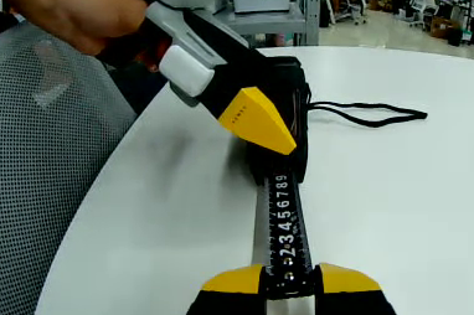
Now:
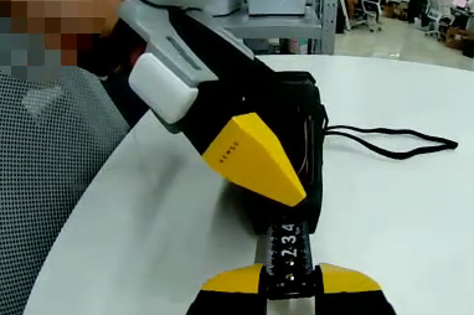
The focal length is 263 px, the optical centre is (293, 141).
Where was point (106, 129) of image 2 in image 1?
[115, 117]
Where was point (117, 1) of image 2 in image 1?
[143, 6]
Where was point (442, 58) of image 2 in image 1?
[427, 47]
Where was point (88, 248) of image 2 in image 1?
[109, 214]
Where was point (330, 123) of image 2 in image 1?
[313, 99]
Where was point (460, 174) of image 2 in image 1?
[431, 138]
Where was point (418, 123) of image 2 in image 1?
[393, 99]
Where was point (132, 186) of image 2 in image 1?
[145, 160]
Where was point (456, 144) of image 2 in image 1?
[425, 115]
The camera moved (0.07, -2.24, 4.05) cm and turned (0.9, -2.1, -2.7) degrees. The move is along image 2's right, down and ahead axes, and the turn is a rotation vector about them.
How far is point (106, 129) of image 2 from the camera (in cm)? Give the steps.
Same point in image 1: (115, 117)
Lens distortion: too large to triangulate
Depth by eye ~ 24.8 cm
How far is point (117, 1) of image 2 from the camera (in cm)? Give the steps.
Same point in image 1: (143, 6)
Lens distortion: too large to triangulate
Depth by eye ~ 10.5 cm
